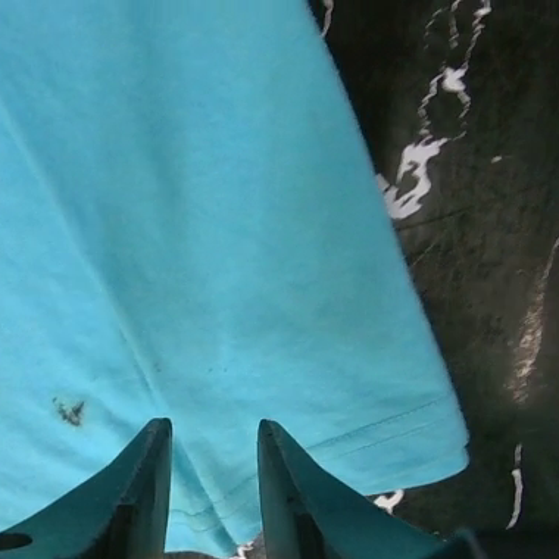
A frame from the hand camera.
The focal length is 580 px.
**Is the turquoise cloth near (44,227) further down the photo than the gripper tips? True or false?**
false

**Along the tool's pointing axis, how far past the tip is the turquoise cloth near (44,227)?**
about 2.4 in

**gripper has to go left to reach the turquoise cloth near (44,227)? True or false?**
true

